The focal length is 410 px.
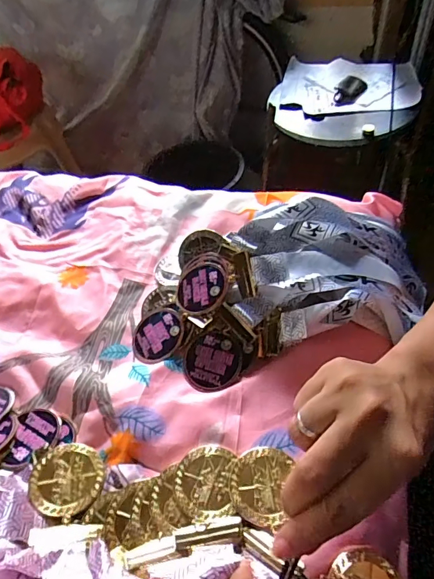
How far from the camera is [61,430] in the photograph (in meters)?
0.330

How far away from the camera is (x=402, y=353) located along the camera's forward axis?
279 millimetres

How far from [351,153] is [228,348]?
0.842m

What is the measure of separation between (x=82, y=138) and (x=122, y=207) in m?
1.233

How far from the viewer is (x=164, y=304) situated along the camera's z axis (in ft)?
1.309

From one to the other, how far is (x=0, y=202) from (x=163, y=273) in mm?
257

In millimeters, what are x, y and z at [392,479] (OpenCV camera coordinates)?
(87, 94, 207)

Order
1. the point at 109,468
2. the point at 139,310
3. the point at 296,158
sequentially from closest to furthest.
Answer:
the point at 109,468, the point at 139,310, the point at 296,158

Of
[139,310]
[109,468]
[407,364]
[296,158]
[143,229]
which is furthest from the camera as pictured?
[296,158]

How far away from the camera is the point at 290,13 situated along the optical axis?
129.6 cm

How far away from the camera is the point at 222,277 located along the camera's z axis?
0.371 meters

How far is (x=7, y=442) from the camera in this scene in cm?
32.0

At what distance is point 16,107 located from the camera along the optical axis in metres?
1.070

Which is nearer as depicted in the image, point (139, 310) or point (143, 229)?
point (139, 310)

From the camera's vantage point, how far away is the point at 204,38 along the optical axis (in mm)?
1284

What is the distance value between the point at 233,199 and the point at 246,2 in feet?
3.582

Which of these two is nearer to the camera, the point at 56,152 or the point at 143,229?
the point at 143,229

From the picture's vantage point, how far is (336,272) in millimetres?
352

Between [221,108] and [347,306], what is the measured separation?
49.64 inches

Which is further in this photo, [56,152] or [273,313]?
[56,152]

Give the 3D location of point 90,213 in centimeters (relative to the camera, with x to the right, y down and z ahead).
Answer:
(-15.4, -9.3, 50.4)

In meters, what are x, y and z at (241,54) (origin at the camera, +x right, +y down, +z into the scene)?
(0.080, -0.774, 1.344)

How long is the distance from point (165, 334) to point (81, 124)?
140.5 cm
